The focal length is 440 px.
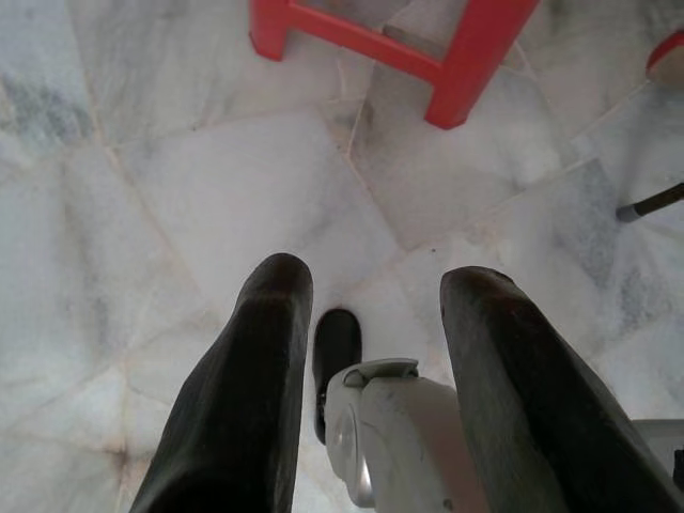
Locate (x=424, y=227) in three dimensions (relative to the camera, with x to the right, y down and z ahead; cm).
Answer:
(12.0, -4.6, 65.4)

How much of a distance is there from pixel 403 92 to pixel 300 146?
0.571 ft

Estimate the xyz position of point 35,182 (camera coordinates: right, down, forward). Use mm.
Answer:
(-445, -110, 626)

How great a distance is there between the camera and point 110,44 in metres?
0.633

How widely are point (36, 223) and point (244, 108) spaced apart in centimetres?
34.1

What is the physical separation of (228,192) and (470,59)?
0.368 metres

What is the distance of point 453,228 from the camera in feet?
2.155

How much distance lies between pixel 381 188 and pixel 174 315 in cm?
35.3

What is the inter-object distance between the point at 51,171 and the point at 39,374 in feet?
0.959

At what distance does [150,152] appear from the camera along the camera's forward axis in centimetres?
63.3

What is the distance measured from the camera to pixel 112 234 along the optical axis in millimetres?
629

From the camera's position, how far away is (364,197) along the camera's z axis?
64.9 centimetres

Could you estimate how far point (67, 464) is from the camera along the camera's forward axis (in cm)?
62.4

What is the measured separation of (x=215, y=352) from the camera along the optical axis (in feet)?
0.221

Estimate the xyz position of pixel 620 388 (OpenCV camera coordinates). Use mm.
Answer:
(427, 202, 673)

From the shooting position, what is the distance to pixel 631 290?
673 millimetres

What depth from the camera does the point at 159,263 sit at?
631 millimetres

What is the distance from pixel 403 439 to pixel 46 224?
630 millimetres
